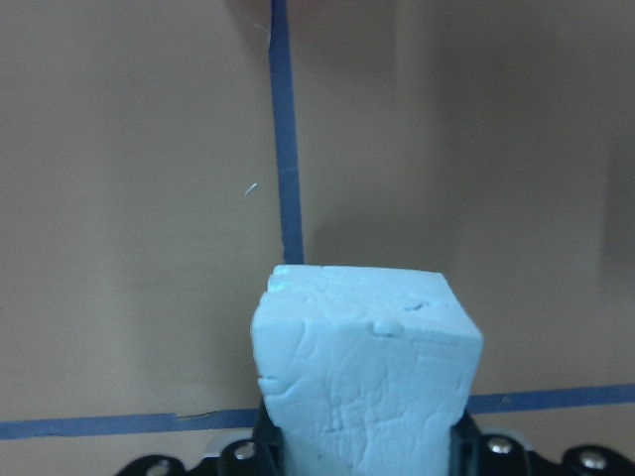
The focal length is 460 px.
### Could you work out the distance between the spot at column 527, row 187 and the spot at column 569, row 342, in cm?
8.0

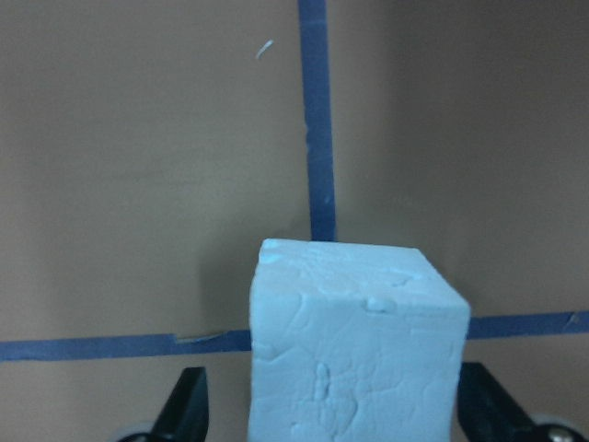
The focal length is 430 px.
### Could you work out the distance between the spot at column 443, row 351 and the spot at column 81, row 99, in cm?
15.2

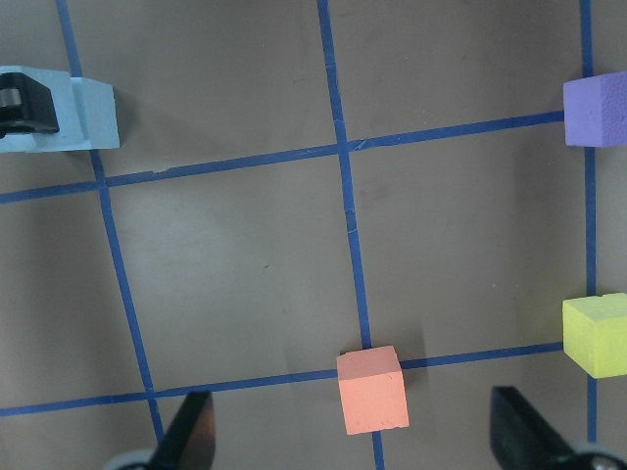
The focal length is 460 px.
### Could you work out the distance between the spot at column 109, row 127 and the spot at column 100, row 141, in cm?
2.5

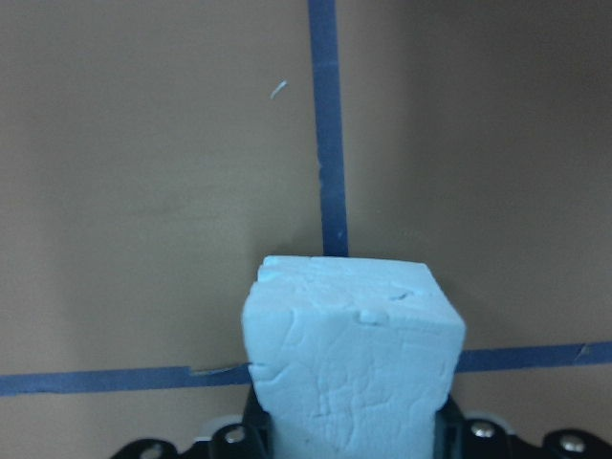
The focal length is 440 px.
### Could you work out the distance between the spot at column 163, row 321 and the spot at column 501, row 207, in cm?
14.6

